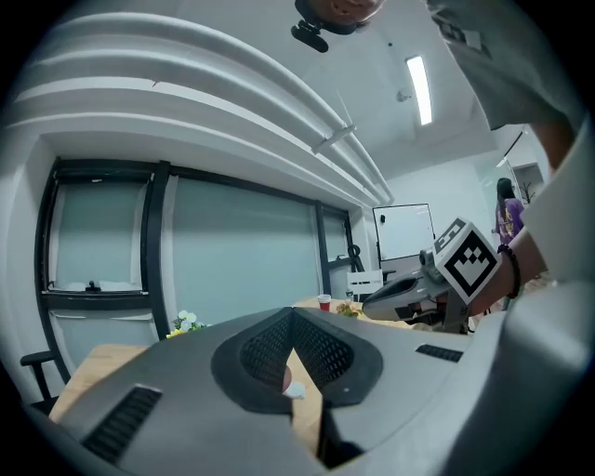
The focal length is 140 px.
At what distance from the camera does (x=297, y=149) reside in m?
1.094

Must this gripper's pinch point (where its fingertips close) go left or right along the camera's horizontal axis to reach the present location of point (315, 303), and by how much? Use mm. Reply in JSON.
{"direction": "right", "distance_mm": 137}

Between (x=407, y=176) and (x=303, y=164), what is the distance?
8.454 feet

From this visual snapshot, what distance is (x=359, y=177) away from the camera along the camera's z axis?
158.9 cm

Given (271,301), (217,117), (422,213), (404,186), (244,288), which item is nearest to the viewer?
(217,117)

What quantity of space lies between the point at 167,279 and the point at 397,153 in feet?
13.448

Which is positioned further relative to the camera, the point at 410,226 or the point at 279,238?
the point at 410,226

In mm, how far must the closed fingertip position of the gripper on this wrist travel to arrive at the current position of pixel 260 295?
1151

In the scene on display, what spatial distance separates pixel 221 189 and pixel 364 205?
2199 millimetres

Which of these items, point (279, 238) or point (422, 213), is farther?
point (422, 213)

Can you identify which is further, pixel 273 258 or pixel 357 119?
pixel 357 119

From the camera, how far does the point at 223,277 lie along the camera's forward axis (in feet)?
3.152

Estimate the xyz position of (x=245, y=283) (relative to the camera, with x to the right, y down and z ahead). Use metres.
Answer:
(-0.388, 0.364, 1.068)

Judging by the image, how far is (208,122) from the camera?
2.217ft

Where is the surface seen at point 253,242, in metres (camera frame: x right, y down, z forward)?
(-0.349, 0.037, 1.172)

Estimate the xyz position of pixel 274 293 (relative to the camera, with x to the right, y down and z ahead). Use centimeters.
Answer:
(-17.8, 50.7, 122.7)

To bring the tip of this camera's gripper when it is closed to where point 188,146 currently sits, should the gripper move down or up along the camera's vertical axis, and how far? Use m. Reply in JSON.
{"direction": "up", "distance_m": 0.592}

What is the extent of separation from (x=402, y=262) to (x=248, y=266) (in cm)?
221.8

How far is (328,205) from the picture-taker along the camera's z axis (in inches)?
76.85

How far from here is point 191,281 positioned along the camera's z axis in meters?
0.810

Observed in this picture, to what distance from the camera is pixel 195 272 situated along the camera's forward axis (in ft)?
2.748

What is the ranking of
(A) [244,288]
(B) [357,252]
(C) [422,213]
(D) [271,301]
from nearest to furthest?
(A) [244,288] → (D) [271,301] → (B) [357,252] → (C) [422,213]

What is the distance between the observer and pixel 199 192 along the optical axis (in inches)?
36.12

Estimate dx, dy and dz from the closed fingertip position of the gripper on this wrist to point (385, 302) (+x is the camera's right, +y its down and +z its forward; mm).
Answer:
(118, 37, 55)

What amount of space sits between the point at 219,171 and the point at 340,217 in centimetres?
184.7

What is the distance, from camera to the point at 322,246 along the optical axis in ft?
5.508

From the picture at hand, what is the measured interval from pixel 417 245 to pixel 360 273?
1391 millimetres
